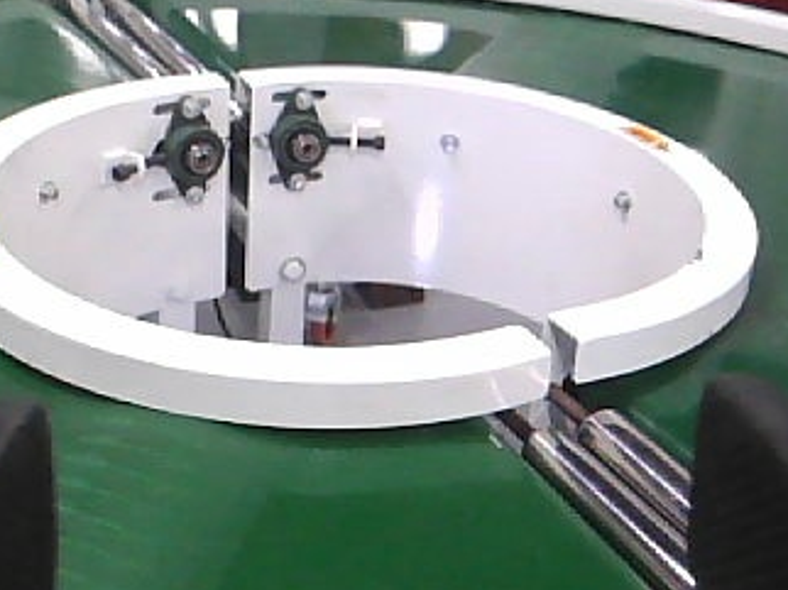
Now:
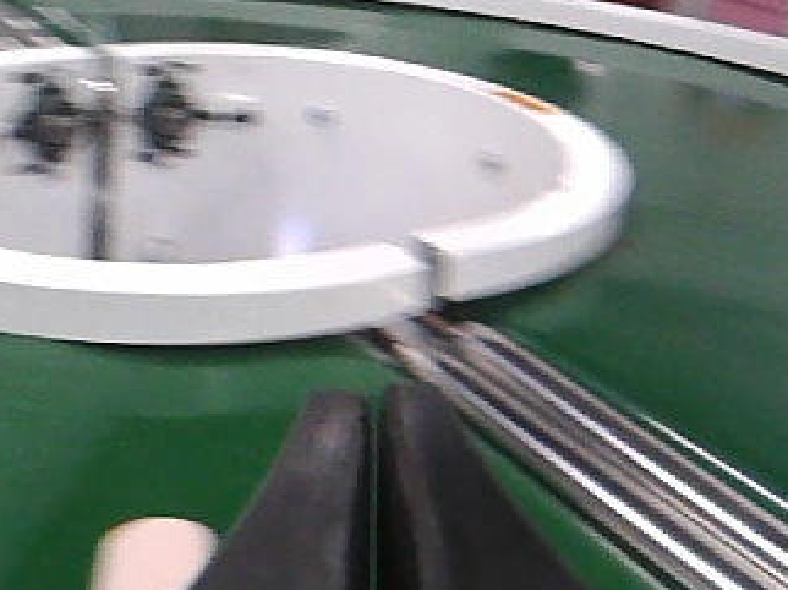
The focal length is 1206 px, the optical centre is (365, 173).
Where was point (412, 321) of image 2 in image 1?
[541, 401]
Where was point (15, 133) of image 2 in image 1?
[153, 161]
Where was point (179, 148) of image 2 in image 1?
[313, 171]
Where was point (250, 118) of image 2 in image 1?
[382, 144]
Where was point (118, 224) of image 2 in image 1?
[255, 244]
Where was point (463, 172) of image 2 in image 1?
[596, 210]
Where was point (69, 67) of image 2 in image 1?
[205, 96]
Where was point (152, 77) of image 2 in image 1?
[285, 103]
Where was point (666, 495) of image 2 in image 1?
out of view
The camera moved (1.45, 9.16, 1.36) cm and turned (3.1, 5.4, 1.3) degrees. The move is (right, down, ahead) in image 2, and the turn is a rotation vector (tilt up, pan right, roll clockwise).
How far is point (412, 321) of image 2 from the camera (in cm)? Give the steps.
Same point in image 1: (541, 401)
Lens distortion: small
With the camera's turn undone = (541, 401) rotated by (-3.1, -5.4, -1.3) degrees = (433, 464)
Shift in y = 464 − 321 = 143 px
Pixels from centre = 464 − 173 = 291 px
Depth = (focal length × move down − pixels from centre × move ahead) / shift = (1206 × 9.16 − 291 × 1.36) / 143 = (11046.96 − 395.76) / 143 = 10651.2 / 143 = 74.5 cm
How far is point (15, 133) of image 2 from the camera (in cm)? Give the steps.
Same point in image 1: (153, 161)
Lens distortion: small
With the camera's turn undone = (153, 161) rotated by (-3.1, -5.4, -1.3) degrees = (34, 233)
Shift in y = 233 − 133 = 100 px
Pixels from centre = 233 − 173 = 60 px
Depth = (focal length × move down − pixels from centre × move ahead) / shift = (1206 × 9.16 − 60 × 1.36) / 100 = (11046.96 − 81.6) / 100 = 10965.36 / 100 = 109.7 cm
